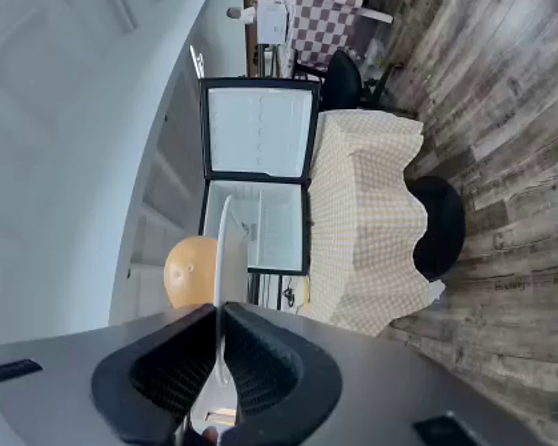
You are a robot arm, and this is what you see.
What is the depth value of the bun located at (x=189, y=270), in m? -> Looks like 0.12 m.
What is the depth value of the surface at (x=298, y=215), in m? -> Looks like 0.91 m.
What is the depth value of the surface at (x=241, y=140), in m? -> Looks like 0.75 m.
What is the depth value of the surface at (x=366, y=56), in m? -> Looks like 1.50 m.
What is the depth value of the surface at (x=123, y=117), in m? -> Looks like 1.69 m.
